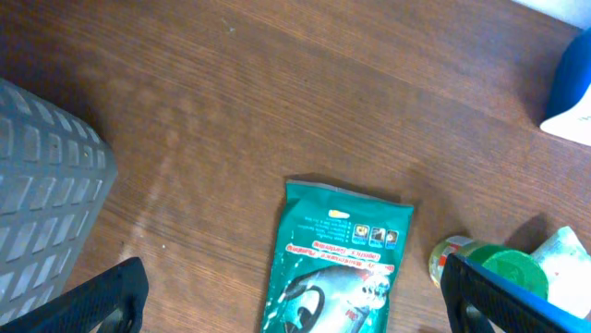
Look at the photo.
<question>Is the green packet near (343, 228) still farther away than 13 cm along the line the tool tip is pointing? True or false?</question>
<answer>true</answer>
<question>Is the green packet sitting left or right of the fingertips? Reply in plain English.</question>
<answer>The side of the gripper that the green packet is on is the right.</answer>
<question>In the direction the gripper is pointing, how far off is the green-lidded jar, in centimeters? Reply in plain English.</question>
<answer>The remaining forward travel before the fingers are even with the green-lidded jar is 12 cm.</answer>
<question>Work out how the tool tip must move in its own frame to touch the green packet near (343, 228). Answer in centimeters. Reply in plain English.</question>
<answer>In the end effector's frame, the offset from the fingertips to the green packet near (343, 228) is 5 cm to the right, 12 cm down and 18 cm forward.</answer>
